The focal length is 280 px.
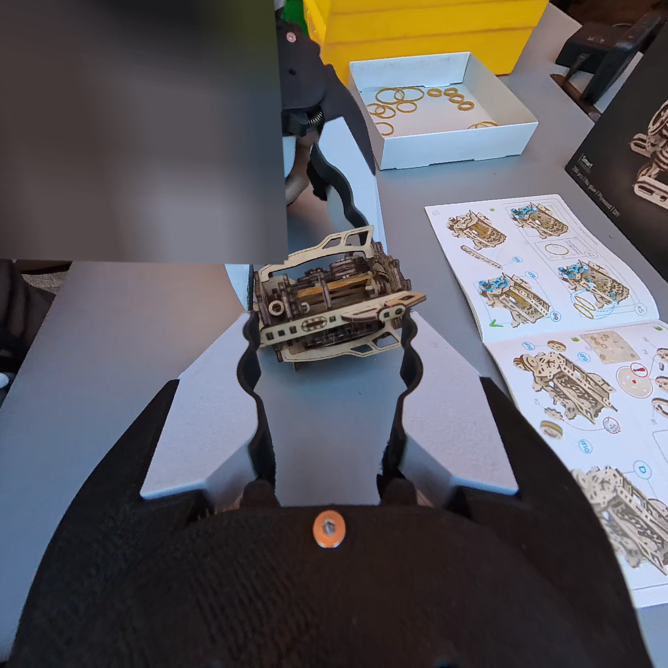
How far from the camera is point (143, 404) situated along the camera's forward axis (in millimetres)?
192

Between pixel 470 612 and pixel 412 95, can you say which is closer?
pixel 470 612

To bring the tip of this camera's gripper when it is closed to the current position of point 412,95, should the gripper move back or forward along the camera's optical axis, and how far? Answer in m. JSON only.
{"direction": "forward", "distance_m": 0.235}

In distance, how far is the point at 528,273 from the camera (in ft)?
0.768

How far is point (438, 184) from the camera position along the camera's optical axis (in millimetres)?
300

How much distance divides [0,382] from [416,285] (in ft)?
1.031

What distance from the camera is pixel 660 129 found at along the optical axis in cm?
22.3

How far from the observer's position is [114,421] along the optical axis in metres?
0.186

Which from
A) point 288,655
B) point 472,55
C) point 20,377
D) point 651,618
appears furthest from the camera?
point 472,55

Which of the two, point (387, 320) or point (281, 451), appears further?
point (281, 451)

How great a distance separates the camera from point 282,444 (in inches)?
7.03

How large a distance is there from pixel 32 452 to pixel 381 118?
1.548 ft

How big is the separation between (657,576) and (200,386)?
0.796ft

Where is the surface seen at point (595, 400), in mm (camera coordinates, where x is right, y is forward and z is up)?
(171, 184, -44)

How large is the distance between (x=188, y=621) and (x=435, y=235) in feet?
0.938

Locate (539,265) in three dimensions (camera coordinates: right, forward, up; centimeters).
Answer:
(17.5, 23.9, 5.8)

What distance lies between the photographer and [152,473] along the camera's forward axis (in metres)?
0.063

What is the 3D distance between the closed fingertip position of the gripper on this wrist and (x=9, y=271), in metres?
0.296

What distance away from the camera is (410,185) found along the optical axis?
0.982ft

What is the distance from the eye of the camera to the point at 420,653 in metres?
0.038

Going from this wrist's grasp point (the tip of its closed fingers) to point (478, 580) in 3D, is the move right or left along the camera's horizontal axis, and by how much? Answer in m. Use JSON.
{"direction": "right", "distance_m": 0.024}

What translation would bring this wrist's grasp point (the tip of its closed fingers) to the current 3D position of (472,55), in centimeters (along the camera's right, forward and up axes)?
(18.7, 22.1, 35.9)

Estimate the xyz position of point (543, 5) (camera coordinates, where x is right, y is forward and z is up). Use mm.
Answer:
(262, 350, 410)

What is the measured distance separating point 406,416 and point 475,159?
0.355m

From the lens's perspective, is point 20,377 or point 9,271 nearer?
point 20,377

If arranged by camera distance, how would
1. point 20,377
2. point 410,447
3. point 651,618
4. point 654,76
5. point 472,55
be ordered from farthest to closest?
1. point 472,55
2. point 654,76
3. point 20,377
4. point 651,618
5. point 410,447

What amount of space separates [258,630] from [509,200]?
35.8cm
